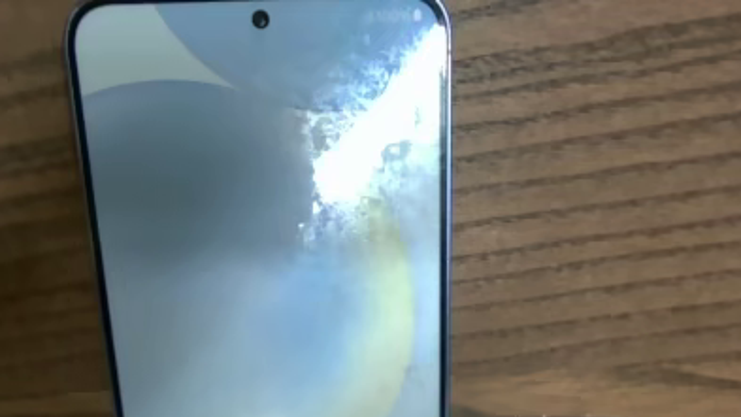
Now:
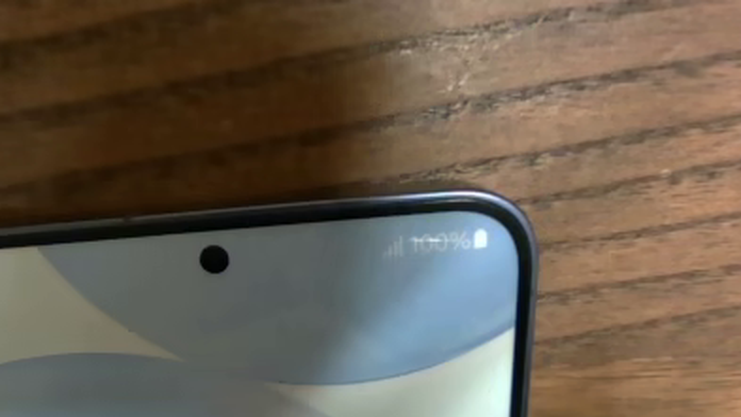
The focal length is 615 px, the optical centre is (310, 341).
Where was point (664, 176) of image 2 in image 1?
[553, 267]
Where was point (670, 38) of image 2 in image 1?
[551, 198]
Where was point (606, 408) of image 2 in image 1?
[530, 401]
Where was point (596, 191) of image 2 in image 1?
[518, 274]
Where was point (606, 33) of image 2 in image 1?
[519, 194]
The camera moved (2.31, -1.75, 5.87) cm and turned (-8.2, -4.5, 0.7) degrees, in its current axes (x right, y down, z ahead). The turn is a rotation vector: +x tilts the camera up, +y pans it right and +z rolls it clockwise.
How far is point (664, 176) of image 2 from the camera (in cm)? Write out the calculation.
Same point in image 1: (553, 267)
Lens distortion: small
Corrected for the turn = (553, 267) rotated by (8.2, 4.5, -0.7) degrees = (617, 168)
Disparity in x = 617 − 664 = -47 px
Pixels from centre = 617 − 310 = 307 px
Depth = (focal length × move right − pixels from centre × move ahead) ÷ disparity = (615 × 2.31 − 307 × 5.87) ÷ (-47) = (1420.65 − 1802.09) ÷ (-47) = -381.44 ÷ (-47) = 8.1 cm
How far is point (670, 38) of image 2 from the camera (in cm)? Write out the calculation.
Same point in image 1: (551, 198)
Lens distortion: small
Corrected for the turn = (551, 198) rotated by (8.2, 4.5, -0.7) degrees = (619, 91)
Disparity in y = 91 − 38 = 53 px
Pixels from centre = 91 − 341 = -250 px
Depth = (focal length × move down − pixels from centre × move ahead) ÷ disparity = (615 × (-1.75) − (-250) × 5.87) ÷ 53 = (-1076.25 − (-1467.5)) ÷ 53 = 391.25 ÷ 53 = 7.4 cm
